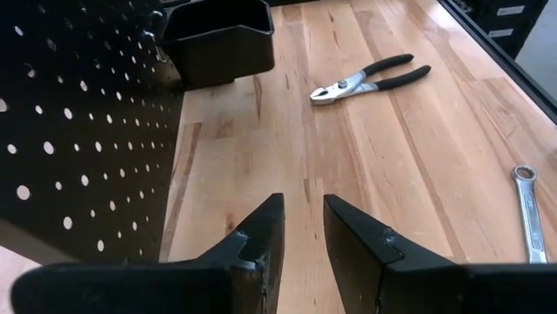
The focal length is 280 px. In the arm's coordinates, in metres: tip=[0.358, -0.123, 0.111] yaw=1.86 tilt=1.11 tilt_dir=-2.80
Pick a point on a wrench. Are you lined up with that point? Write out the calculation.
Wrench: at (523, 174)
Spot straight below the gripper: (315, 298)
Error right in the picture ≈ 0.178 m
Error up in the picture ≈ 0.088 m
Picture right, in the arm's axes = (cos(yaw), sin(yaw)) = (cos(1.86), sin(1.86)) = (-0.285, 0.958)
Picture up, in the arm's axes = (-sin(yaw), cos(yaw)) = (-0.958, -0.285)
Move = error right * picture right + error up * picture up = 0.178 * (-0.285, 0.958) + 0.088 * (-0.958, -0.285) = (-0.135, 0.145) m
New position = tip + move = (0.358, -0.123) + (-0.135, 0.145) = (0.223, 0.022) m
Length of the move = sqrt((-0.135)^2 + 0.145^2) = 0.198 m
Lined up (within 0.02 m)? 0.198 >= 0.02, so no
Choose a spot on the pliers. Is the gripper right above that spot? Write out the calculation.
Pliers: at (351, 86)
Spot straight below the gripper: (315, 298)
Error right in the picture ≈ 0.059 m
Error up in the picture ≈ 0.220 m
Picture right, in the arm's axes = (cos(yaw), sin(yaw)) = (cos(1.86), sin(1.86)) = (-0.285, 0.958)
Picture up, in the arm's axes = (-sin(yaw), cos(yaw)) = (-0.958, -0.285)
Move = error right * picture right + error up * picture up = 0.059 * (-0.285, 0.958) + 0.220 * (-0.958, -0.285) = (-0.228, -0.006) m
New position = tip + move = (0.358, -0.123) + (-0.228, -0.006) = (0.130, -0.129) m
Length of the move = sqrt((-0.228)^2 + (-0.006)^2) = 0.228 m
Lined up (within 0.02 m)? 0.228 >= 0.02, so no
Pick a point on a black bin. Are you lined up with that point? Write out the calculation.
Black bin: at (215, 42)
Spot straight below the gripper: (315, 298)
Error right in the picture ≈ -0.071 m
Error up in the picture ≈ 0.189 m
Picture right, in the arm's axes = (cos(yaw), sin(yaw)) = (cos(1.86), sin(1.86)) = (-0.285, 0.958)
Picture up, in the arm's axes = (-sin(yaw), cos(yaw)) = (-0.958, -0.285)
Move = error right * picture right + error up * picture up = -0.071 * (-0.285, 0.958) + 0.189 * (-0.958, -0.285) = (-0.161, -0.122) m
New position = tip + move = (0.358, -0.123) + (-0.161, -0.122) = (0.197, -0.245) m
Length of the move = sqrt((-0.161)^2 + (-0.122)^2) = 0.202 m
Lined up (within 0.02 m)? 0.202 >= 0.02, so no
